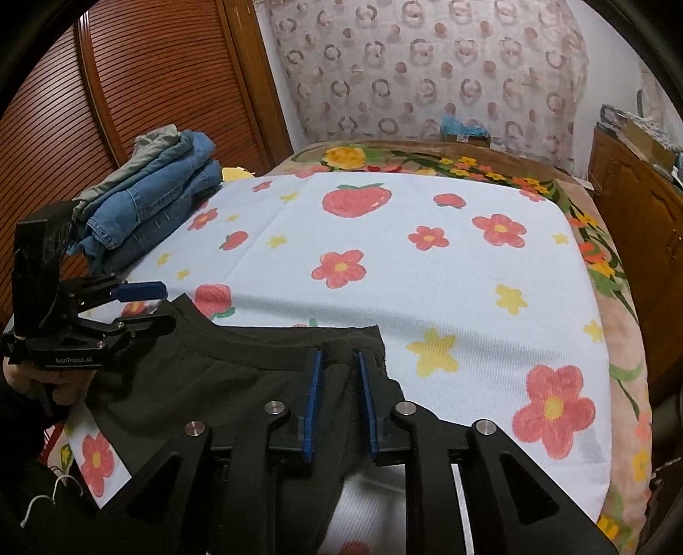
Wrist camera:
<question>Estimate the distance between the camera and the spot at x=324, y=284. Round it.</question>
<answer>About 7 in from the camera.</answer>
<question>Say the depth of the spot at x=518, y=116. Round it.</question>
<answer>The depth is 47 in.</answer>
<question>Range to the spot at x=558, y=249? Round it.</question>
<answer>Looks like 7 in.</answer>
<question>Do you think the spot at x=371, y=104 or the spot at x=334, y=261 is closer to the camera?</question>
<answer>Looks like the spot at x=334, y=261.</answer>
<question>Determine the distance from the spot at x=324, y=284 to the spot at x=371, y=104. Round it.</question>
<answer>I'd say 77 in.</answer>
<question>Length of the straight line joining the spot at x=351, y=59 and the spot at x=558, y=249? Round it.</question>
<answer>My estimate is 79 in.</answer>
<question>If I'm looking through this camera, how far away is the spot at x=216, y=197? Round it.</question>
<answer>Around 14 in.</answer>
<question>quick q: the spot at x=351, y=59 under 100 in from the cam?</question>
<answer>Yes</answer>
